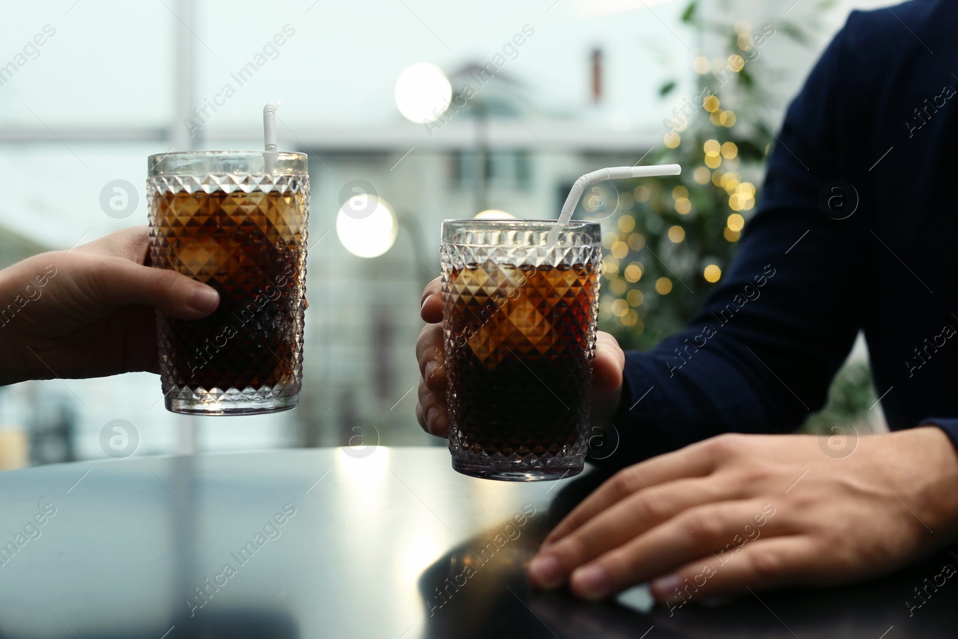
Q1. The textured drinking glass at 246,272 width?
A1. Something like 0.076 meters.

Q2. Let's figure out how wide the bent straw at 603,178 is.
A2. About 0.006 meters across.

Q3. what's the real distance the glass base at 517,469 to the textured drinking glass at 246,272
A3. roughly 0.166 meters

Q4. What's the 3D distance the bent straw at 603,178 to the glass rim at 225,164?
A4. About 0.187 meters apart.

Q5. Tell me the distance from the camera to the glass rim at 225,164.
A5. 0.623 meters or so.

